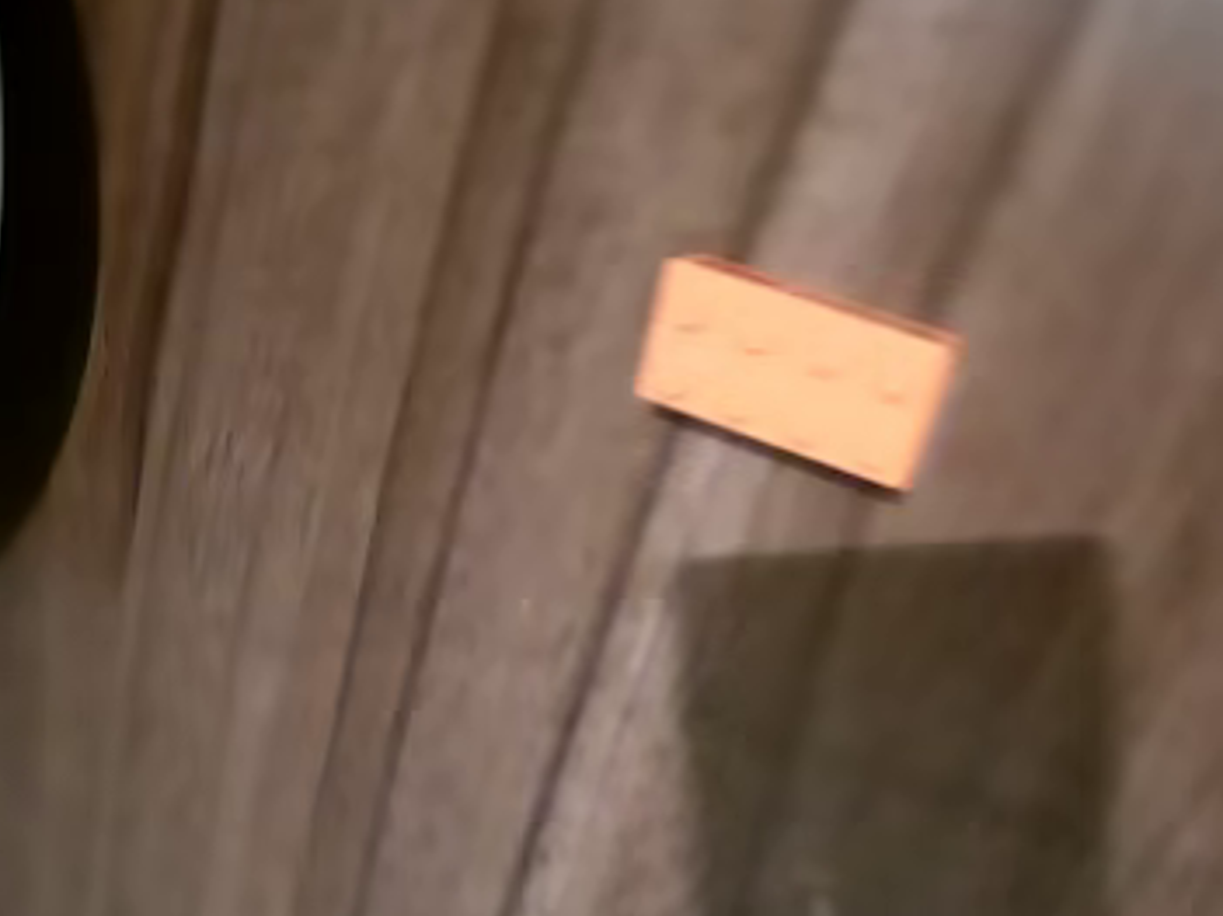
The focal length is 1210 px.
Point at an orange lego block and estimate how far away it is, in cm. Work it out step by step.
Position in the image: (820, 377)
Endpoints: (653, 322), (934, 415)
Span in pixels = sqrt((934 - 653)^2 + (415 - 322)^2) = 296 px
Physical span ≈ 3.5 cm
Depth = focal length * physical span / span in pixels = 1210 * 3.5 / 296 = 14.3 cm
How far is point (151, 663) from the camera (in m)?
0.21
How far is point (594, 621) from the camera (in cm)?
17.1
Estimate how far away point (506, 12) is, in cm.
15.3
